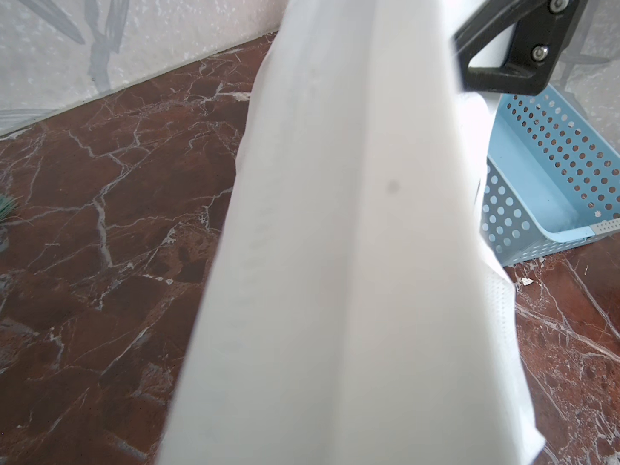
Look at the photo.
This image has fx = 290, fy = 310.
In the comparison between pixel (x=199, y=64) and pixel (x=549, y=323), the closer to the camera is pixel (x=549, y=323).
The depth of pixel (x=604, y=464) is 22.7 cm.
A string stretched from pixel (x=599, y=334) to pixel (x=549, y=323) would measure 6.4 cm.
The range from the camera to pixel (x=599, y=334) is 29.0 cm.
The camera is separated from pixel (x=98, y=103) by 40.6 cm.
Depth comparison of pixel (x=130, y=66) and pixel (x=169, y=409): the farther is pixel (x=130, y=66).
